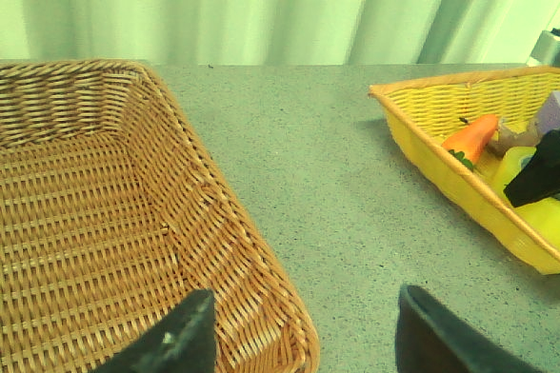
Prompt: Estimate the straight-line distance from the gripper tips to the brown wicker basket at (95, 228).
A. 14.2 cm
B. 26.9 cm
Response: B

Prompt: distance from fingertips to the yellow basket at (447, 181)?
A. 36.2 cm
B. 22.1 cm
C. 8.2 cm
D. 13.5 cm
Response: A

